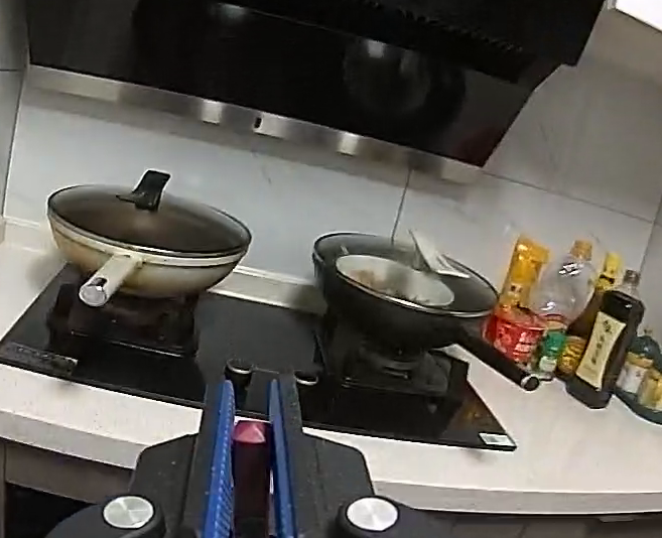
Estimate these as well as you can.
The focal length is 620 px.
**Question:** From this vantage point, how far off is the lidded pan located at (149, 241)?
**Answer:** 83.4 centimeters

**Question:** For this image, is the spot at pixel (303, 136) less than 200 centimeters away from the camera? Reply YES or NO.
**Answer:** YES

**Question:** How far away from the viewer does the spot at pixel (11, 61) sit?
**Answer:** 96.5 centimeters

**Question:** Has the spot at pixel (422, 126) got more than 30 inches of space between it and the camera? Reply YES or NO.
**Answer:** YES

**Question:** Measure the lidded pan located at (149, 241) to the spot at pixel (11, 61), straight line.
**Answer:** 48.1 centimeters

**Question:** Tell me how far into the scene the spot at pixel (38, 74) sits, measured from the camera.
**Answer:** 100.8 centimeters

